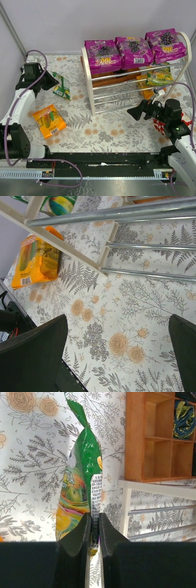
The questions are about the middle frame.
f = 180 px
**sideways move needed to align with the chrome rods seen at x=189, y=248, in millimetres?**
121 mm right

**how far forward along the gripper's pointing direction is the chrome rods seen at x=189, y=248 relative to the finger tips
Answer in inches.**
Approximately 6.9 in

